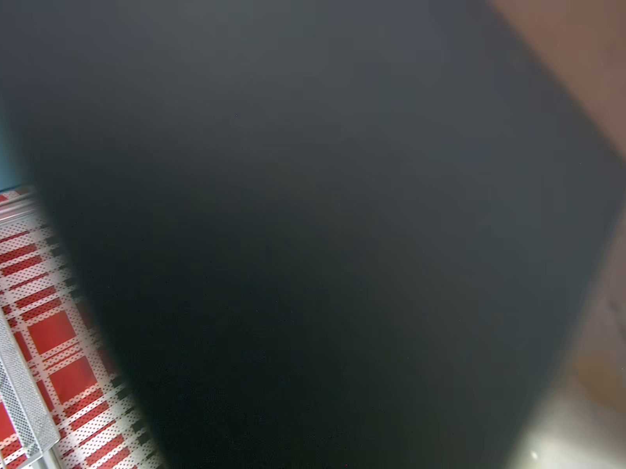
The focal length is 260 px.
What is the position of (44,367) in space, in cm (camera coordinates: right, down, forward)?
(-60.1, 27.8, 57.0)

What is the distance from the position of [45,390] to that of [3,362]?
0.098 meters

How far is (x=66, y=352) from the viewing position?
0.593m

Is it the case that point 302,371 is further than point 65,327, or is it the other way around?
point 65,327

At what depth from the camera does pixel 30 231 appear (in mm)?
621

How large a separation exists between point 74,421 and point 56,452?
5.3 cm

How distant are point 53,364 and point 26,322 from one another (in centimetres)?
10.9

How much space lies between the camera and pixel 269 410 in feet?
0.171

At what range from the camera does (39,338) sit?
0.578 metres

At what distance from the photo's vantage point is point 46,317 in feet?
1.943

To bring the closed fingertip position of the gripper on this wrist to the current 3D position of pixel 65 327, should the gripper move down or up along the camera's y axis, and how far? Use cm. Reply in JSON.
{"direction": "down", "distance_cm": 15.6}

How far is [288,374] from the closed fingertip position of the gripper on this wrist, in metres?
0.047

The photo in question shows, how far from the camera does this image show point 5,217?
604 mm

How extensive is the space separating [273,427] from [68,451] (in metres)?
0.814

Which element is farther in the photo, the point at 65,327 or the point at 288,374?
the point at 65,327

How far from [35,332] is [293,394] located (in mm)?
818

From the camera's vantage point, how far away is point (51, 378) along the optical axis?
1.873 feet

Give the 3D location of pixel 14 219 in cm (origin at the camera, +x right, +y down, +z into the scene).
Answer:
(-72.5, -3.5, 61.2)

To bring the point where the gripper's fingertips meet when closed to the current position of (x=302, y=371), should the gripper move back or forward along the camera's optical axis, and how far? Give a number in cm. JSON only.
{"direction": "back", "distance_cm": 4.0}

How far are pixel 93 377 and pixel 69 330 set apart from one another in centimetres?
12.0

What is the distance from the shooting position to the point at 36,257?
2.009ft

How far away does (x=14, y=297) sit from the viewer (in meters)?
0.575

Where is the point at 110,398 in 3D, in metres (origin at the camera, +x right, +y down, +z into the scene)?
(-0.477, 0.361, 0.608)
